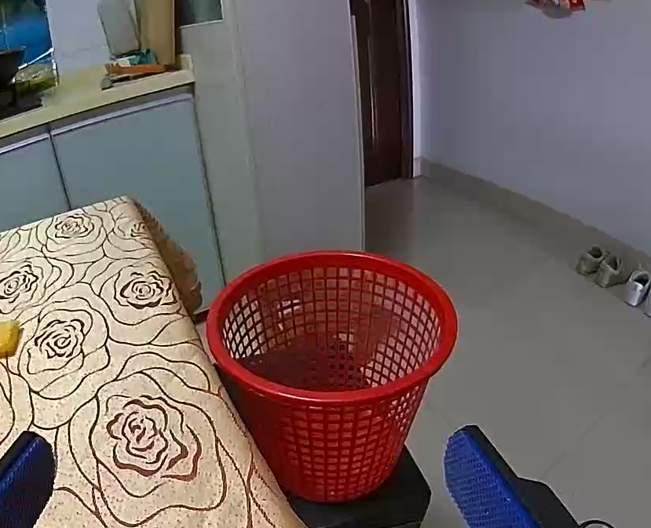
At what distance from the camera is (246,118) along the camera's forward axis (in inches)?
39.81

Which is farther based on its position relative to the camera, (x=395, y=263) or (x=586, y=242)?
(x=586, y=242)

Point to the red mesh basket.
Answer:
(332, 372)

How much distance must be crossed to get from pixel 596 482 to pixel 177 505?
1075mm

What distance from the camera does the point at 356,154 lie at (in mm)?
1221

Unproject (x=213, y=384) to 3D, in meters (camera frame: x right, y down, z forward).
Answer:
(-0.076, 0.083, 0.320)

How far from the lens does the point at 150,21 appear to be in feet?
3.803

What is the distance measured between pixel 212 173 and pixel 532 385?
3.447 ft

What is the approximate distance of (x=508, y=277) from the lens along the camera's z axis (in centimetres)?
169.3

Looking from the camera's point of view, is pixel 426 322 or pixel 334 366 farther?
pixel 334 366

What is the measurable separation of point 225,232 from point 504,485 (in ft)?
4.235

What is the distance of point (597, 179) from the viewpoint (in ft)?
5.732

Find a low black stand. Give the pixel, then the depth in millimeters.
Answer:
(367, 513), 427 millimeters

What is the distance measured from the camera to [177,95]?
115.6 cm

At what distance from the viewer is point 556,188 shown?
194.4cm

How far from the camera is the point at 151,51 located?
1.166 meters

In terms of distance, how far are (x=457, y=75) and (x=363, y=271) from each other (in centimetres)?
202.3

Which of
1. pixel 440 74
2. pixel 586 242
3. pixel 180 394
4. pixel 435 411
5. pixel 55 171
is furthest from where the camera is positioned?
pixel 440 74

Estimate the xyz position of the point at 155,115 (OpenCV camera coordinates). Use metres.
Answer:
(-0.421, -0.387, 1.143)
